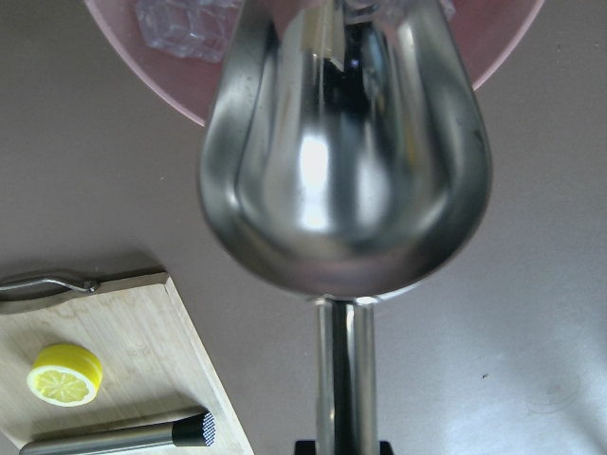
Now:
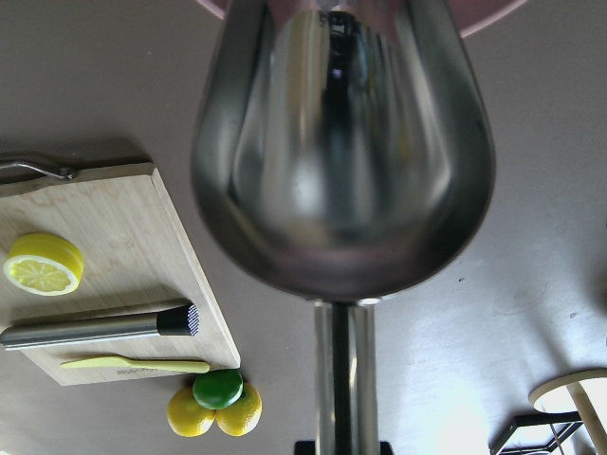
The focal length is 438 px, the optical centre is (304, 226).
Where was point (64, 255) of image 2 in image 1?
[84, 364]
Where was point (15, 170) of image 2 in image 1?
[44, 285]
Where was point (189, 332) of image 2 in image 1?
[204, 442]
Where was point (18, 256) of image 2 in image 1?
[41, 367]
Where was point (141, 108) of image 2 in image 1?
[156, 224]
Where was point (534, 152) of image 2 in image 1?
[530, 241]
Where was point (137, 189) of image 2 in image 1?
[152, 297]
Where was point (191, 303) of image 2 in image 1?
[206, 411]
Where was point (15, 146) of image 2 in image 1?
[46, 264]
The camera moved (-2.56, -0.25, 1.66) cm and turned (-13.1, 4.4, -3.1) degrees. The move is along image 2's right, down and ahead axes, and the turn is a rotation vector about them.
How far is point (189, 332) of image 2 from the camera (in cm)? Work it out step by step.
Match in image 1: (204, 442)
Lens distortion: small
With the camera's turn undone = (204, 442) rotated by (13.1, -4.4, 3.1) degrees = (169, 325)
Shift in x = 169 - 189 = -20 px
Pixels from centre = 169 - 304 = -135 px
Depth = (focal length * move right - pixels from centre * move ahead) / shift = (438 * (-2.56) - (-135) * 1.66) / (-20) = (-1121.28 - (-224.1)) / (-20) = -897.18 / (-20) = 44.9 cm
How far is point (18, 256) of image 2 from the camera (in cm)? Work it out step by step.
Match in image 1: (41, 367)
Lens distortion: small
With the camera's turn undone = (41, 367) rotated by (13.1, -4.4, 3.1) degrees = (1, 251)
Shift in x = 1 - 18 = -17 px
Pixels from centre = 1 - 304 = -303 px
Depth = (focal length * move right - pixels from centre * move ahead) / shift = (438 * (-2.56) - (-303) * 1.66) / (-17) = (-1121.28 - (-502.98)) / (-17) = -618.3 / (-17) = 36.4 cm
